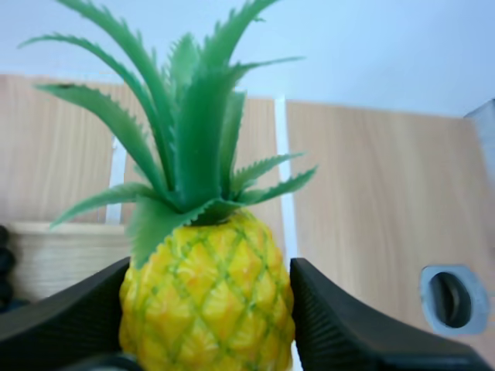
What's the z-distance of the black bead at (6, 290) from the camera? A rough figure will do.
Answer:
213 millimeters
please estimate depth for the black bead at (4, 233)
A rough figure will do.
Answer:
215 millimeters
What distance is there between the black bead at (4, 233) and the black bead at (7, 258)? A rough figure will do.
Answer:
20 millimeters
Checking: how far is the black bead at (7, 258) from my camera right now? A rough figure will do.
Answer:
219 millimeters
